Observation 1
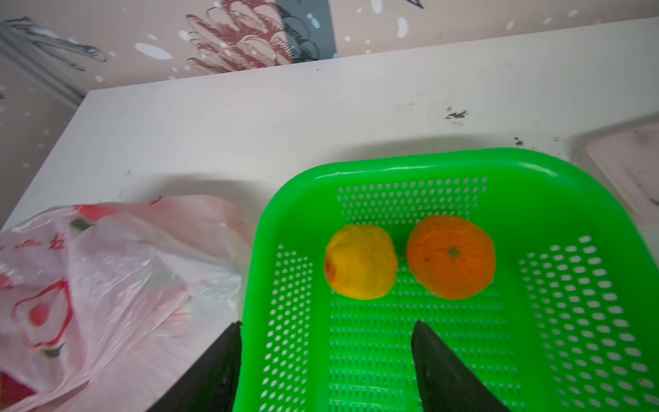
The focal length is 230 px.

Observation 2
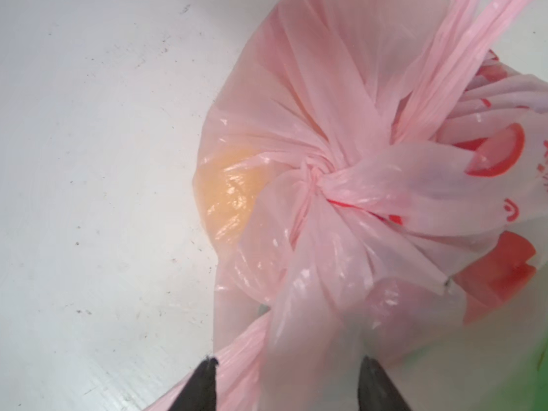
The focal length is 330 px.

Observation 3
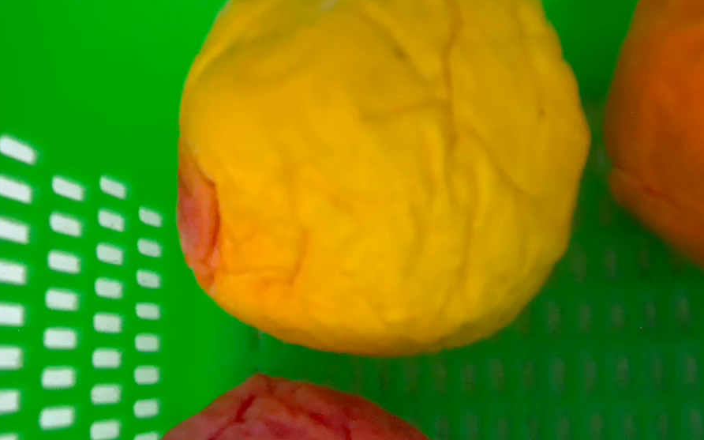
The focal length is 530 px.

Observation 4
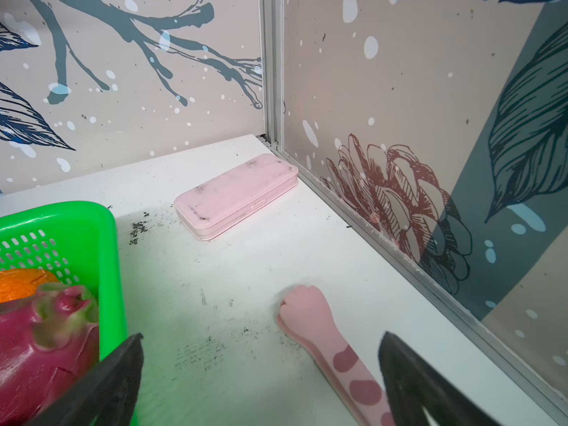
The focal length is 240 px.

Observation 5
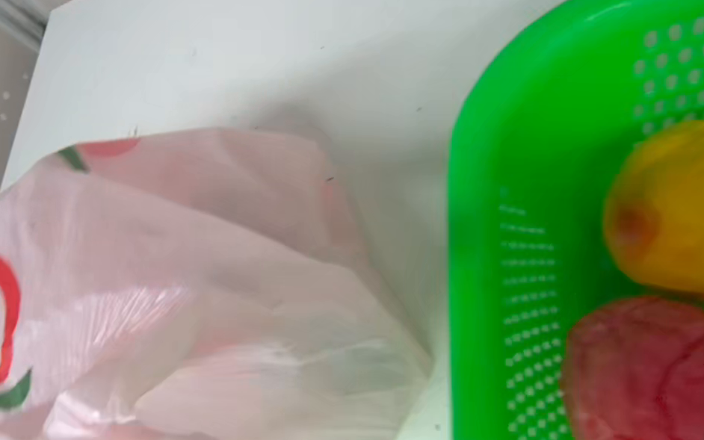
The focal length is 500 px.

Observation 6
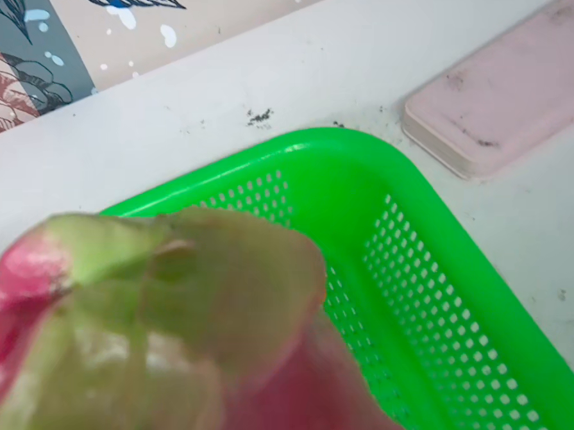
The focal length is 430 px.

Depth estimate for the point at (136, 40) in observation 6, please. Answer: 52.4cm
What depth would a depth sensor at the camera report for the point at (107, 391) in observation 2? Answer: 22.1cm
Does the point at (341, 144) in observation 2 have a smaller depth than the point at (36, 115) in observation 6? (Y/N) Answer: Y
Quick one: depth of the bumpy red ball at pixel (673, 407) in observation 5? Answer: 18.4cm
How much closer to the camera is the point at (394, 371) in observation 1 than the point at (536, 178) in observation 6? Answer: 18.6cm
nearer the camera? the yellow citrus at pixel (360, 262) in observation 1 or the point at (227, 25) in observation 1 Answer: the yellow citrus at pixel (360, 262) in observation 1
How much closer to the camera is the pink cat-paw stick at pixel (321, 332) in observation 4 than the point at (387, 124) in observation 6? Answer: 24.5cm
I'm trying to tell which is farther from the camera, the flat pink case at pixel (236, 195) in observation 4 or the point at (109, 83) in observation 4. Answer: the point at (109, 83) in observation 4
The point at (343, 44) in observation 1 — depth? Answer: 41.3cm
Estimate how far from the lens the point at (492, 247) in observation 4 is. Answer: 26.7cm
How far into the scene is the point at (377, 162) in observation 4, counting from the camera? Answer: 36.2cm
